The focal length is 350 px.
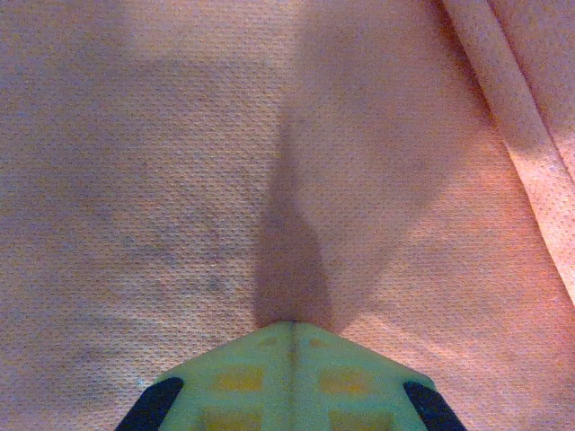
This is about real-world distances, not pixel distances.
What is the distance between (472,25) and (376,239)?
2.32 inches

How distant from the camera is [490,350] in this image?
3.86 inches

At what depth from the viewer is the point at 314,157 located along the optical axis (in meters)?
0.089

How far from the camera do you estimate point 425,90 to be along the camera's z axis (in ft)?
0.291

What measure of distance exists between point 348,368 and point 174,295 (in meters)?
0.047

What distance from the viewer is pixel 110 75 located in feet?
0.273

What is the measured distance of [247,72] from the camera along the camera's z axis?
3.36 inches

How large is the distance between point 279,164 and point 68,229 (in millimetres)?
55

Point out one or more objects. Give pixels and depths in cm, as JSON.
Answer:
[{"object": "t-shirt", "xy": [180, 180], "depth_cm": 8.7}]

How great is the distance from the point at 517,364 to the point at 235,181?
9.5cm

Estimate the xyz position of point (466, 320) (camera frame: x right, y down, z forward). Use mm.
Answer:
(50, 29, 96)

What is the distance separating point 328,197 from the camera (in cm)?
9.0

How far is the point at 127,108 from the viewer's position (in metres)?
0.084

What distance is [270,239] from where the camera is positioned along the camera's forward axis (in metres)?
0.090

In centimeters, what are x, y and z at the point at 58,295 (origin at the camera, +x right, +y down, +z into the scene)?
(-5.8, 2.1, 8.8)
